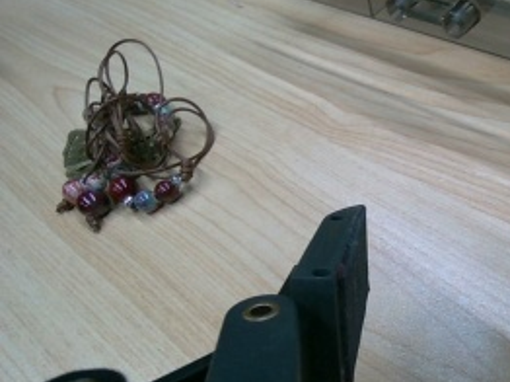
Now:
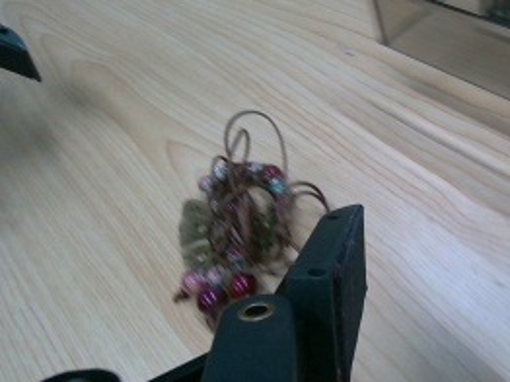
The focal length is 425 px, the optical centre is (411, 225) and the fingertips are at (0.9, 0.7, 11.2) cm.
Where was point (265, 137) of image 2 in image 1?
[144, 65]
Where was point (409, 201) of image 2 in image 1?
[286, 115]
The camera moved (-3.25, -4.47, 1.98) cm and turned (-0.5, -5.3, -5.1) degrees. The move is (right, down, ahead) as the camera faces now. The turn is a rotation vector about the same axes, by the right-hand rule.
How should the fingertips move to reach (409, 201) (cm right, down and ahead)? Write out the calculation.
Same point in image 1: (286, 115)
Lens distortion: small
With the camera's turn undone = (286, 115) rotated by (0.5, 5.3, 5.1) degrees = (338, 105)
Shift in y = 105 - 201 = -96 px
Pixels from centre = 105 - 225 = -120 px
Depth = (focal length * move down - pixels from centre * move ahead) / shift = (425 * (-4.47) - (-120) * 1.98) / (-96) = (-1899.75 - (-237.6)) / (-96) = -1662.15 / (-96) = 17.3 cm
Right of the camera = (x - centre x) * depth / focal length = (409 - 411) * 17.3 / 425 = -0.1 cm
Down from the camera = (y - centre y) * depth / focal length = (201 - 225) * 17.3 / 425 = -1.0 cm
Offset = (right, down, depth) - fingertips = (-0.1, -1.0, 17.3) - (0.9, 0.7, 11.2) = (-1.0, -1.7, 6.1) cm
Between the fingers? no
